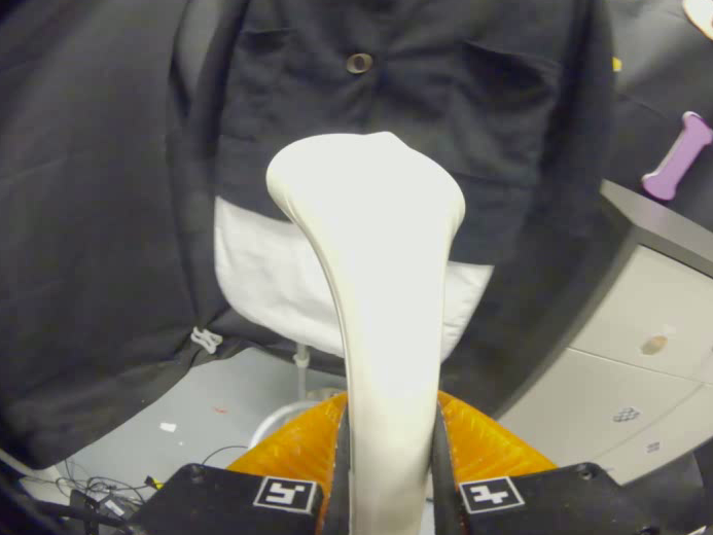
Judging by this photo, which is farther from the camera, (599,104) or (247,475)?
(599,104)

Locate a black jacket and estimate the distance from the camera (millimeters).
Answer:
(408, 73), 252 millimeters

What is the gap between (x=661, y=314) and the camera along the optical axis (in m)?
0.24

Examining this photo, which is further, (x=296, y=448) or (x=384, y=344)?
(x=384, y=344)

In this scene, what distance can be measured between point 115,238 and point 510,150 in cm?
104.2

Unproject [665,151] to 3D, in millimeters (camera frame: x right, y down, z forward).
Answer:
(757, -337, 495)

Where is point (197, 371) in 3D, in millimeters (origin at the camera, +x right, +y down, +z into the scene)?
(-655, 477, 1163)

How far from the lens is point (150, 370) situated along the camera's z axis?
1069 mm

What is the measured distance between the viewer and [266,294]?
41.7 centimetres

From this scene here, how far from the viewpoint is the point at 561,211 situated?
0.974 ft

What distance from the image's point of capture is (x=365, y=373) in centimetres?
12.4

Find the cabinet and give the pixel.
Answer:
(686,341)

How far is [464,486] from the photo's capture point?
0.209ft

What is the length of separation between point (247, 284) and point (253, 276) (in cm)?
2.2

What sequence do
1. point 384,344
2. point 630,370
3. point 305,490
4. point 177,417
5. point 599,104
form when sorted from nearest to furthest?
point 305,490
point 384,344
point 599,104
point 630,370
point 177,417

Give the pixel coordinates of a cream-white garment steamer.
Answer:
[372, 299]

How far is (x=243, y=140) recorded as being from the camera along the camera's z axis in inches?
13.28

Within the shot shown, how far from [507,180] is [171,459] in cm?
128.1

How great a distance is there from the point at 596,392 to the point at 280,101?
0.56 m

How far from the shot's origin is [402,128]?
28.0 centimetres
